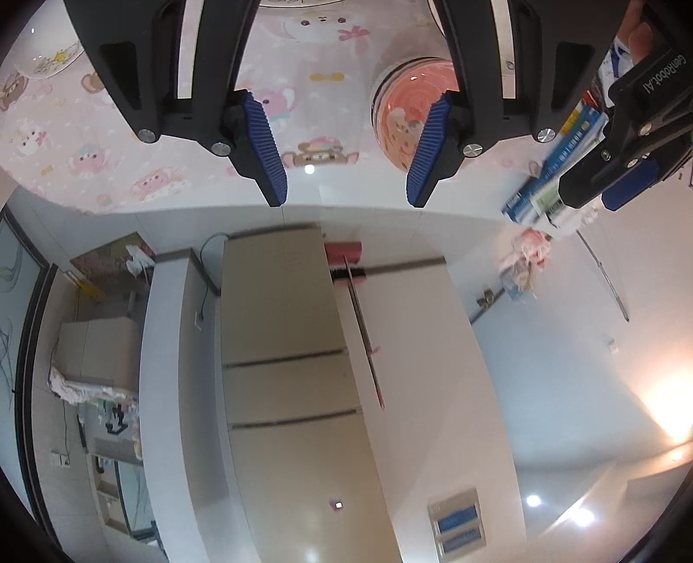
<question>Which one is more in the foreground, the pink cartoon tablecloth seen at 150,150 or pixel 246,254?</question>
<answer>the pink cartoon tablecloth seen at 150,150</answer>
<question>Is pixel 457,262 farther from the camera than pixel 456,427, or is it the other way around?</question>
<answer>pixel 457,262</answer>
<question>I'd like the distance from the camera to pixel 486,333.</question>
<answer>3.1 m</answer>
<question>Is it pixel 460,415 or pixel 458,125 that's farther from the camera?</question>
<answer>pixel 460,415</answer>
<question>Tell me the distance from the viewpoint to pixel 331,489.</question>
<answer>0.7 m</answer>
